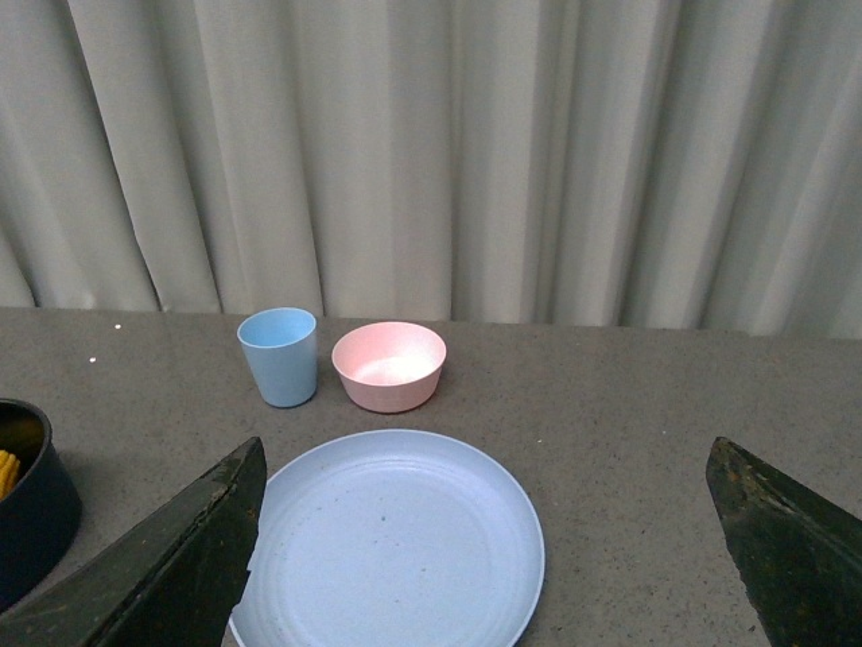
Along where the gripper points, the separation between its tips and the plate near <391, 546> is 190 millimetres.
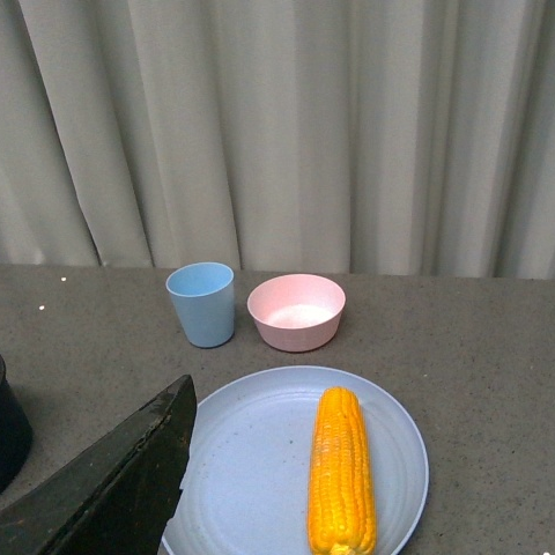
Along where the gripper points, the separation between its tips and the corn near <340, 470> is 156 millimetres.
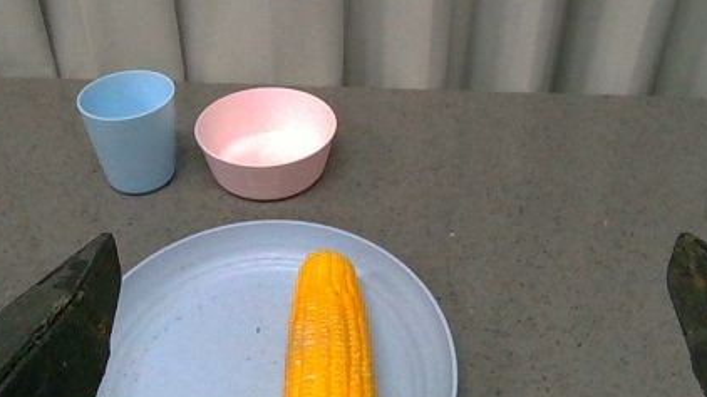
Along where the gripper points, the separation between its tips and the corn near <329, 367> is 159 millimetres.
